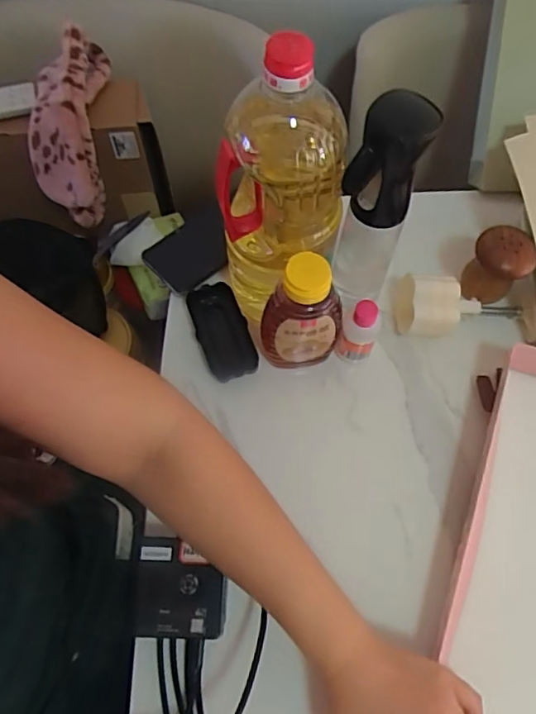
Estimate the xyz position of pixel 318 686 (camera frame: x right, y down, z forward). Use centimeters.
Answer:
(3.7, 24.6, 39.7)

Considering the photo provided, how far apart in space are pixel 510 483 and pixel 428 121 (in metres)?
0.368

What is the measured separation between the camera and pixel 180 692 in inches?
17.32

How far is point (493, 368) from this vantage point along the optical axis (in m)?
0.566

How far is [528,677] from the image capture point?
49.1 centimetres

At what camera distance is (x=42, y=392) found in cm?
32.3

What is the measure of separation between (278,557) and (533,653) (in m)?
0.293

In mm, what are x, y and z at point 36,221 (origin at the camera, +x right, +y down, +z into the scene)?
(-303, -177, 698)

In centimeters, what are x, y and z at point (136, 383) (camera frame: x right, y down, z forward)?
(-9.3, 1.9, 37.6)

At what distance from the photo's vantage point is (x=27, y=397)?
0.317 meters

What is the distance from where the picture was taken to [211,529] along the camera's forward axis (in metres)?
0.395

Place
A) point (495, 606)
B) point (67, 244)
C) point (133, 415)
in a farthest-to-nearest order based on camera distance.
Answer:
point (67, 244), point (495, 606), point (133, 415)

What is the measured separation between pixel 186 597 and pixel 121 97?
0.585m

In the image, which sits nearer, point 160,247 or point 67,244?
point 160,247

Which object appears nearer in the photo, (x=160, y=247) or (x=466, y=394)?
(x=466, y=394)

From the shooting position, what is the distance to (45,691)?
44.1 cm

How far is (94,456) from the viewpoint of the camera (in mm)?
370

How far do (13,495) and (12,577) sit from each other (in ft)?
0.395

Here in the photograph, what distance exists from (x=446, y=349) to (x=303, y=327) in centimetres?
18.6

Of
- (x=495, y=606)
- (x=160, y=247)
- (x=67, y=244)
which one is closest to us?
(x=495, y=606)

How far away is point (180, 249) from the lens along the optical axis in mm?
625

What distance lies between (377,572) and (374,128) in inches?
15.13
